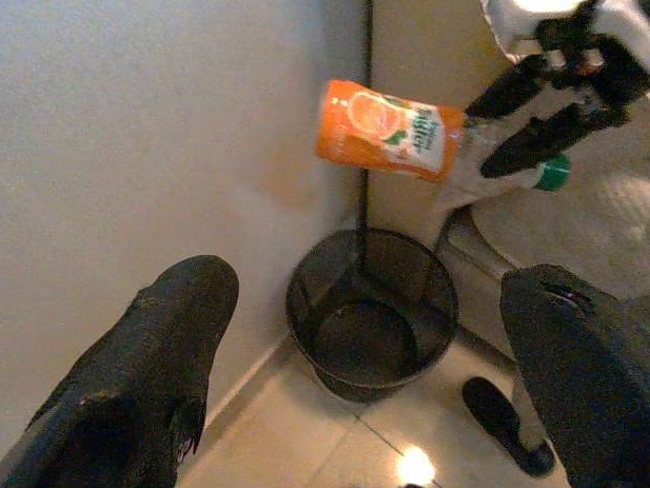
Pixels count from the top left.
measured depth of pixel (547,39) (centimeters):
20
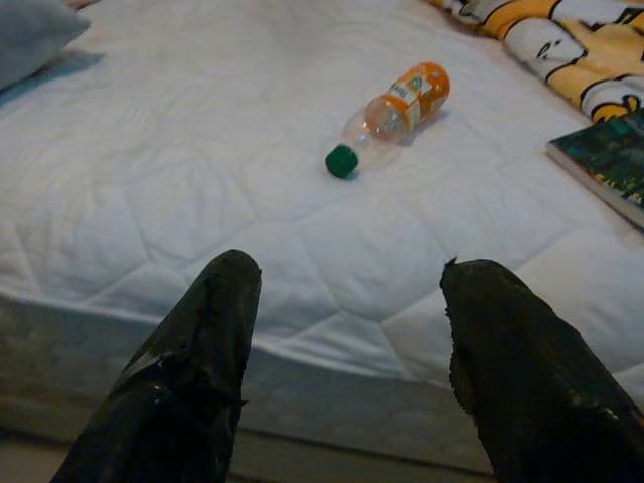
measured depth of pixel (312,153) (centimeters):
44
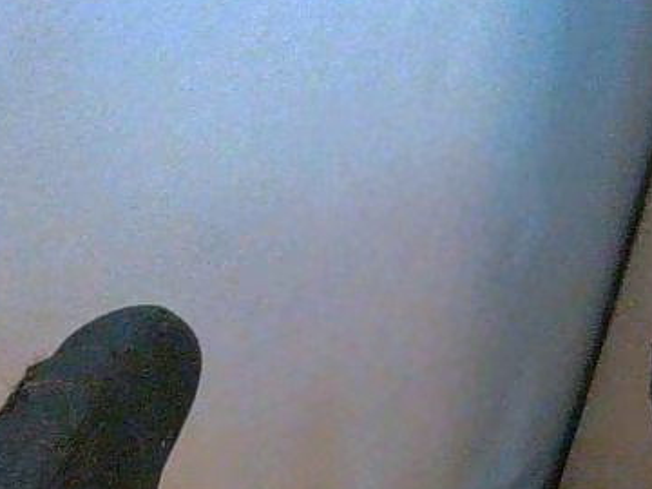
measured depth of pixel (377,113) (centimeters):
31
